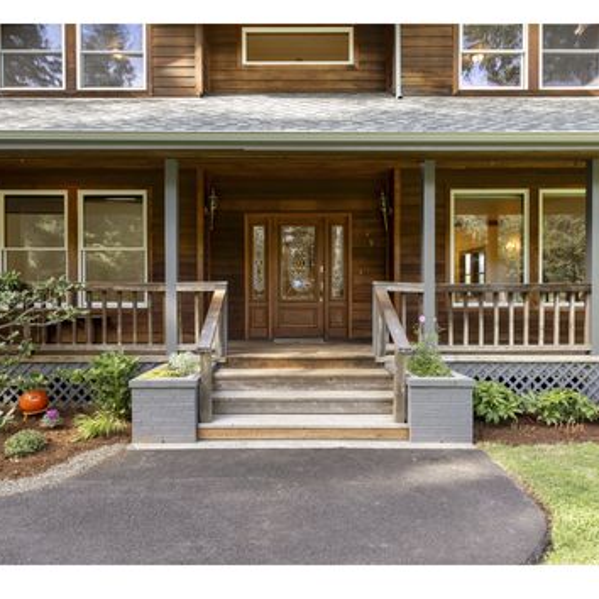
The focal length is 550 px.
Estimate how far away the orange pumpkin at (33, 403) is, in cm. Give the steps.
Opposite edges: (17, 402), (49, 402)
Physical span ~ 35.0 cm
Span in the image = 49 - 17 = 32 px
Depth = focal length * physical span / span in the image = 550 * 35.0 / 32 = 601.6 cm
